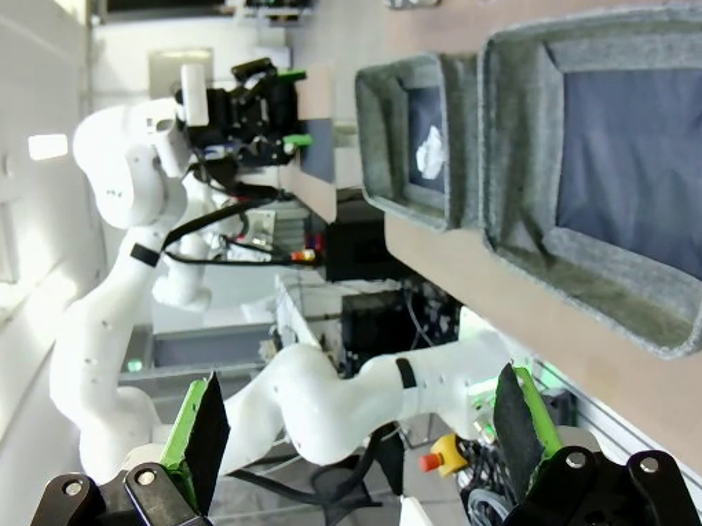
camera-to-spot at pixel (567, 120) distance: 0.45 m
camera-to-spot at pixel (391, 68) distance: 0.72 m
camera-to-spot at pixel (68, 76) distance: 4.30 m
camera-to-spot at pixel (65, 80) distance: 4.23 m
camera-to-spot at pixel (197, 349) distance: 5.41 m
